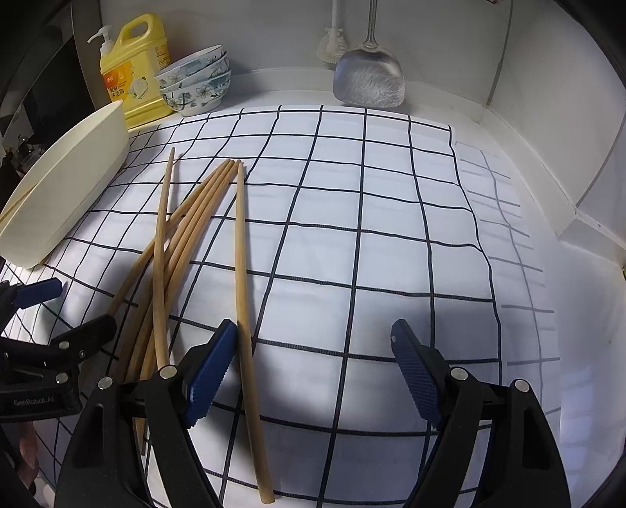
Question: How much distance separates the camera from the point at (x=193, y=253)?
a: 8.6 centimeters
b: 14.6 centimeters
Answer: b

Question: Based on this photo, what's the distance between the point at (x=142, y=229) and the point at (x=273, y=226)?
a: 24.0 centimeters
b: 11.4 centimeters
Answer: b

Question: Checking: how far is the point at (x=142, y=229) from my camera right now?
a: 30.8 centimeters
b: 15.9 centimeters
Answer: b

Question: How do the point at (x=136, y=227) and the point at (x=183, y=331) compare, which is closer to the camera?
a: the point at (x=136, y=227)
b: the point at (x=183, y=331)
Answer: b

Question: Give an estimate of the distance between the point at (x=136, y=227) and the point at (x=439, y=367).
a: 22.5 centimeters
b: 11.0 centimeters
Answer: a

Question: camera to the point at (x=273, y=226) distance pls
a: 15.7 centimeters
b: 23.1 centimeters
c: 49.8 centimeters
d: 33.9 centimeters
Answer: a

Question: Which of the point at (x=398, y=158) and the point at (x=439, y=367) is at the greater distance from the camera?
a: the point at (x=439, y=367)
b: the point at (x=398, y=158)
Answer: b

